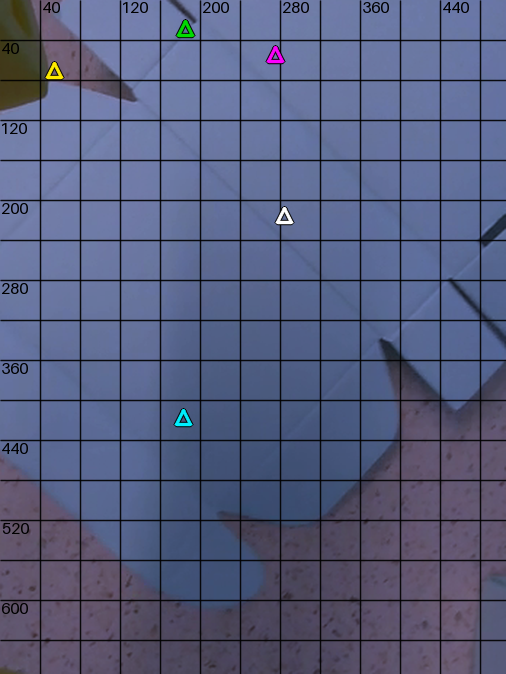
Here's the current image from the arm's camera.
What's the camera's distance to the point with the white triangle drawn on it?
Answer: about 25.5 centimeters
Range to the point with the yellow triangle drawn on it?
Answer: about 25.9 centimeters
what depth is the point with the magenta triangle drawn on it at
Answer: about 24.0 centimeters
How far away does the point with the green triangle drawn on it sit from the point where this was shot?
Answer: about 24.1 centimeters
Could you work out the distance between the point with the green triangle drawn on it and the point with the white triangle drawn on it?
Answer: about 8.6 centimeters
